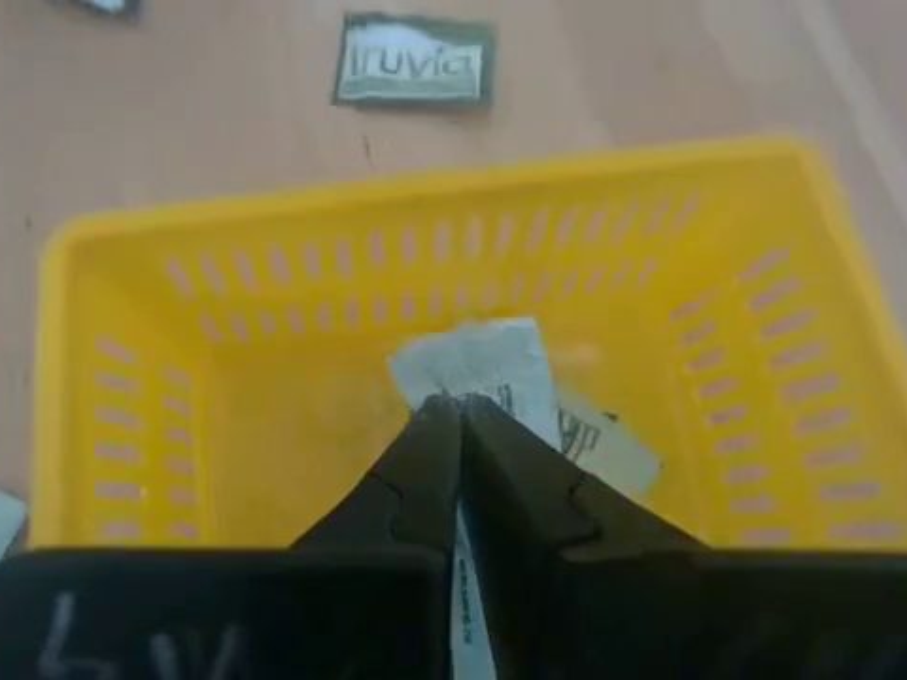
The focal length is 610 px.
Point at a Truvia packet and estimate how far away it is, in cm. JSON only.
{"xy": [416, 59], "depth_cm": 19.8}
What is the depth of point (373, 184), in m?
0.117
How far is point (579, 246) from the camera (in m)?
0.138
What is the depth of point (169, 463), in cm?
13.2
